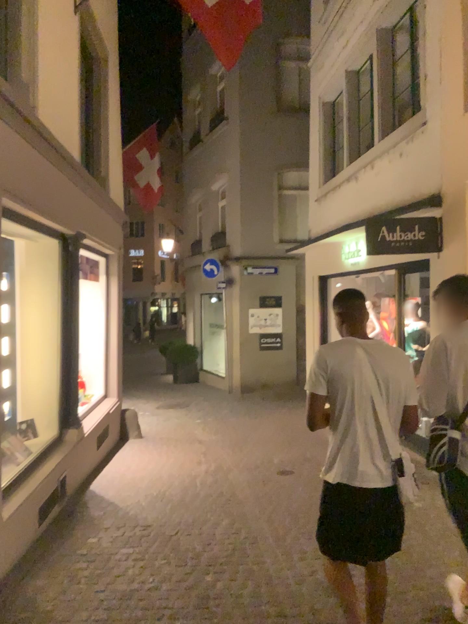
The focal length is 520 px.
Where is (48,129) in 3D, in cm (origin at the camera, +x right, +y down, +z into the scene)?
(-154, -147, 436)

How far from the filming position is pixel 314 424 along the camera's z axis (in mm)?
2352

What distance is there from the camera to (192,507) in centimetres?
461

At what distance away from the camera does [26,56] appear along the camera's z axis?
388 centimetres

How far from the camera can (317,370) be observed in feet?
7.74

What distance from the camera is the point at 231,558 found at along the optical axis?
3631mm

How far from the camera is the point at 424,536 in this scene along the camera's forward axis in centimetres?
386

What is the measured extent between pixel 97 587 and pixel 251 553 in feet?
3.58

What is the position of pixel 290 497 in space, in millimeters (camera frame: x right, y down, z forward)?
(535, 1802, 4902)

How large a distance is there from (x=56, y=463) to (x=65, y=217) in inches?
86.2

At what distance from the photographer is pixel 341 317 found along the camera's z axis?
2.51m

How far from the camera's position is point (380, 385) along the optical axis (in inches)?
91.0

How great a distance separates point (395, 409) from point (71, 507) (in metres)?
3.28

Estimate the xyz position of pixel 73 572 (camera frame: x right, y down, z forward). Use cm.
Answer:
(-103, 173, 337)

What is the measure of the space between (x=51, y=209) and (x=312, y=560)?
334 centimetres

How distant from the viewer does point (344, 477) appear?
7.64ft
